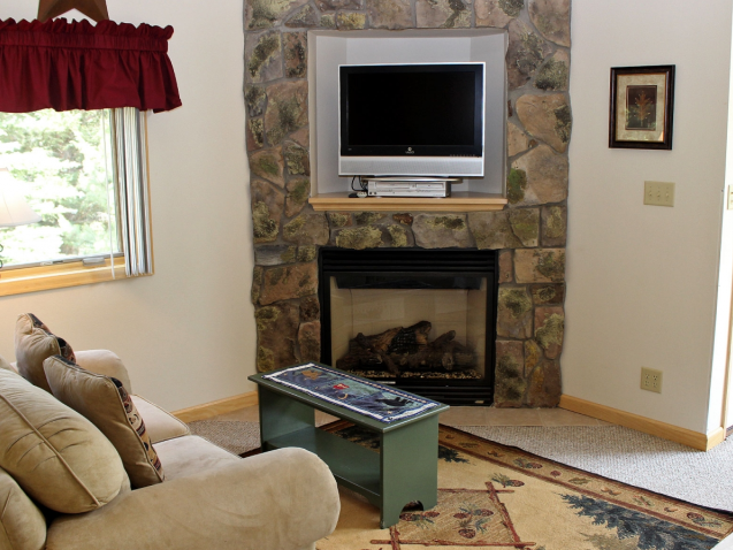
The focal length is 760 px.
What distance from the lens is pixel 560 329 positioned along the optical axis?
4111 mm

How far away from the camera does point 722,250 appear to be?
11.3 ft

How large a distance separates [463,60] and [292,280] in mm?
1564

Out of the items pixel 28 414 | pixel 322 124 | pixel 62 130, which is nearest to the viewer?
pixel 28 414

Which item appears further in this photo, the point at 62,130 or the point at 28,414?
the point at 62,130

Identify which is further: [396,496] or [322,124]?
[322,124]

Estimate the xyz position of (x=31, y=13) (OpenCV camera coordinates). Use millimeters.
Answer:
(-1456, -1139, 3319)

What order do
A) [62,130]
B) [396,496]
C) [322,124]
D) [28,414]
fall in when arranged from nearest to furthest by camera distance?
[28,414] → [396,496] → [62,130] → [322,124]

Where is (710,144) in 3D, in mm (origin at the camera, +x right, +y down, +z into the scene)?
(1551, -589, 3405)

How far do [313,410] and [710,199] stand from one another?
2.11 metres

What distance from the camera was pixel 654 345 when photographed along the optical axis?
3.76 metres

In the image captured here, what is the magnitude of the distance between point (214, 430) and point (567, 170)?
7.47ft

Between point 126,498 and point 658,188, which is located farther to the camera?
point 658,188

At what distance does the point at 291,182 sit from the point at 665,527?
2418 millimetres

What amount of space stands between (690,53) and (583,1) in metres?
0.64

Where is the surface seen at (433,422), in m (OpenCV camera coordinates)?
(0.26, 0.58, 2.97)

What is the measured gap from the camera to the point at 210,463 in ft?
8.28

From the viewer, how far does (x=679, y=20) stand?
3.45 metres

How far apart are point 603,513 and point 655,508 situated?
0.74ft

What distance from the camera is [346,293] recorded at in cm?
435

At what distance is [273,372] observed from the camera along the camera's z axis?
136 inches

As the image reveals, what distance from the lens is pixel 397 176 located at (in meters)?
4.08

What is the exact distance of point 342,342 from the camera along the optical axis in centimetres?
440
